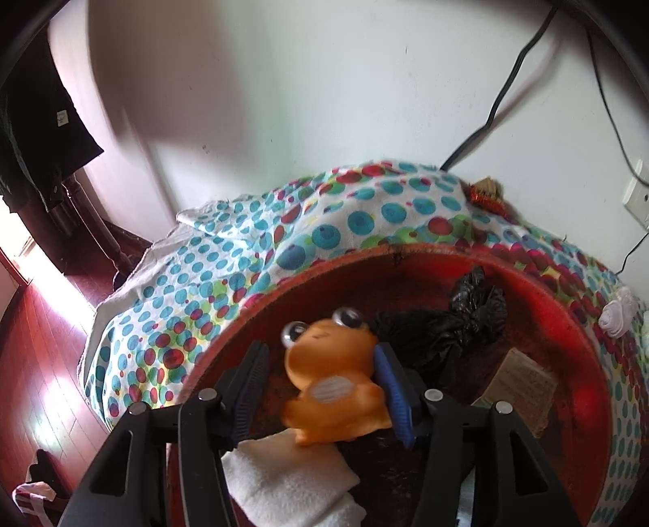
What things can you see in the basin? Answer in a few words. Orange toy, white cloth, black plastic bag, brownish block
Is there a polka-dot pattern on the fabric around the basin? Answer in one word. Yes
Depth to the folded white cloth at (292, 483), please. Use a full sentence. The camera depth at the folded white cloth at (292, 483) is 78 millimetres.
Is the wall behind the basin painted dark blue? No, the wall is white.
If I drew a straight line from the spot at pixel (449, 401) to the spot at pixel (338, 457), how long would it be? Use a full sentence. The distance of the spot at pixel (449, 401) from the spot at pixel (338, 457) is about 63 millimetres.
